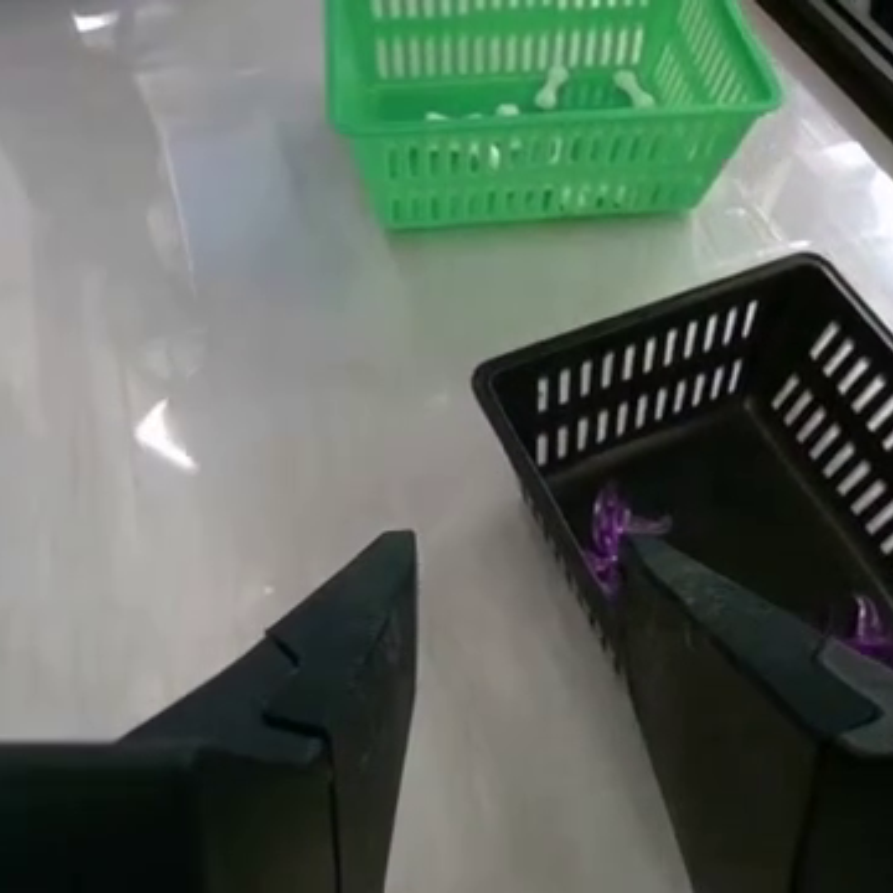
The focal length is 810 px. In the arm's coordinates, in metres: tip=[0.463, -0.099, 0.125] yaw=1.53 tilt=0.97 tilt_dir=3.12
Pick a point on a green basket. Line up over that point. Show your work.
Green basket: pixel (450, 58)
Going straight down, the gripper lands at: (509, 780)
Offset right in the image ≈ -0.019 m
Offset up in the image ≈ 0.283 m
Image right, in the arm's axes = (cos(yaw), sin(yaw)) = (cos(1.53), sin(1.53)) = (0.041, 0.999)
Image up, in the arm's axes = (-sin(yaw), cos(yaw)) = (-0.999, 0.041)
Move = offset right * image right + offset up * image up = -0.019 * (0.041, 0.999) + 0.283 * (-0.999, 0.041) = (-0.283, -0.007) m
Goal = tip + move = (0.463, -0.099) + (-0.283, -0.007) = (0.180, -0.106) m
Length of the move = sqrt((-0.283)^2 + (-0.007)^2) = 0.283 m
Lined up before moving (within 0.02 m)? 0.283 >= 0.02, so no
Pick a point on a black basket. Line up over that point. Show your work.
Black basket: pixel (737, 400)
Going straight down, the gripper lands at: (509, 780)
Offset right in the image ≈ 0.077 m
Offset up in the image ≈ 0.114 m
Image right, in the arm's axes = (cos(yaw), sin(yaw)) = (cos(1.53), sin(1.53)) = (0.041, 0.999)
Image up, in the arm's axes = (-sin(yaw), cos(yaw)) = (-0.999, 0.041)
Move = offset right * image right + offset up * image up = 0.077 * (0.041, 0.999) + 0.114 * (-0.999, 0.041) = (-0.111, 0.082) m
Goal = tip + move = (0.463, -0.099) + (-0.111, 0.082) = (0.352, -0.017) m
Length of the move = sqrt((-0.111)^2 + 0.082^2) = 0.138 m
Lined up before moving (within 0.02 m)? 0.138 >= 0.02, so no
